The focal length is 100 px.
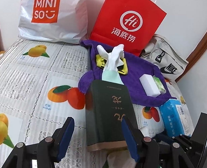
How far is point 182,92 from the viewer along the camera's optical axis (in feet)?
2.10

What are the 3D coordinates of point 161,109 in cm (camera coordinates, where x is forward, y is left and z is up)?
(30.5, -20.0, -8.0)

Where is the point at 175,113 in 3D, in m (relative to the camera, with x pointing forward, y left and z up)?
(0.251, -0.222, -0.085)

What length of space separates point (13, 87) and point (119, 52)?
0.28 meters

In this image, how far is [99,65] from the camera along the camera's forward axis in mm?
293

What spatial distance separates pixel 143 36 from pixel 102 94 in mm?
326

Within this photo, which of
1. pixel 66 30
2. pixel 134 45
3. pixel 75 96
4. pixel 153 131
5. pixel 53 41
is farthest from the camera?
pixel 134 45

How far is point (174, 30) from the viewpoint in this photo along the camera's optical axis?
443 mm

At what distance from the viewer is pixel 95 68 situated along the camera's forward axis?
0.938ft

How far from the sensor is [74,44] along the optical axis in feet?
1.11

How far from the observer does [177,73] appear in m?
0.49

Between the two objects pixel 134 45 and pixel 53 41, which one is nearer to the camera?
pixel 53 41

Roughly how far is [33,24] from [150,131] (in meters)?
0.46

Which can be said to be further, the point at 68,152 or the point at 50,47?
the point at 50,47

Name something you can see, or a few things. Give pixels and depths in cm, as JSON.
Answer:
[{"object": "purple towel", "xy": [138, 77], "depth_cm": 36.7}, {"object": "white MINISO bag", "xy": [52, 10], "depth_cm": 19.8}, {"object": "red paper bag", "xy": [128, 18], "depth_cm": 30.9}, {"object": "grey Nike bag", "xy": [167, 63], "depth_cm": 44.1}, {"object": "dark box", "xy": [108, 111], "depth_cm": 15.4}, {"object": "mint cuff", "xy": [112, 77], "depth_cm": 27.0}]

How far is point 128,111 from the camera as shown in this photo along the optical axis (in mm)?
169

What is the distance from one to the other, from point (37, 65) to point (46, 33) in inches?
4.63

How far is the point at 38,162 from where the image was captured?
0.137 ft
